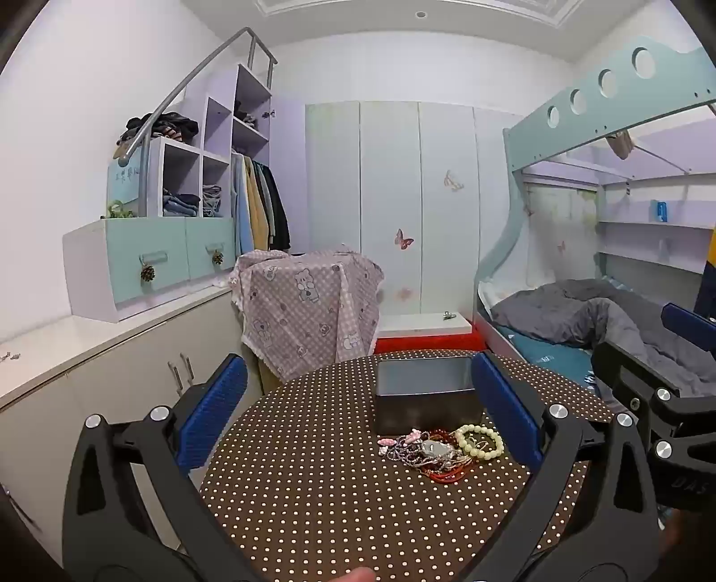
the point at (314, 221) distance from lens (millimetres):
1768
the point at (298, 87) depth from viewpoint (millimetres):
1628
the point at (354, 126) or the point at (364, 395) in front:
point at (364, 395)
